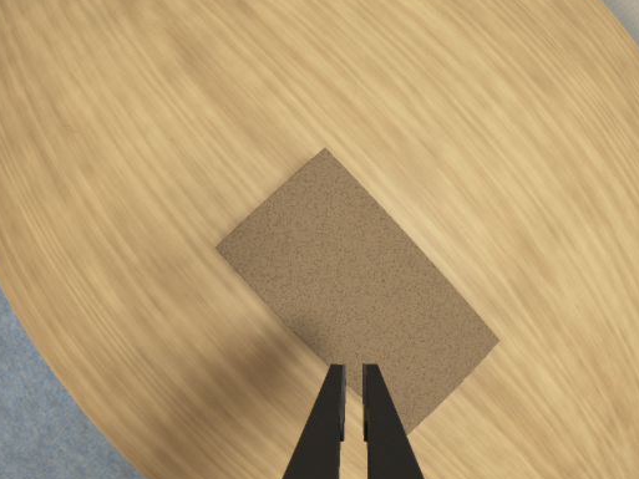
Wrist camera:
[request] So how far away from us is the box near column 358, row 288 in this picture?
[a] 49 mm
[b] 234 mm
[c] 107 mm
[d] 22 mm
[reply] [b] 234 mm
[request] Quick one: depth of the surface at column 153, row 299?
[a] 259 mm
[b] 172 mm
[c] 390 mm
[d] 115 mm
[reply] [a] 259 mm
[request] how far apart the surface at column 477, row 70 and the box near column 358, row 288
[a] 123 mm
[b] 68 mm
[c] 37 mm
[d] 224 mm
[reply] [d] 224 mm
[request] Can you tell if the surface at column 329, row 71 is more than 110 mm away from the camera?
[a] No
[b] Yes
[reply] [b] Yes
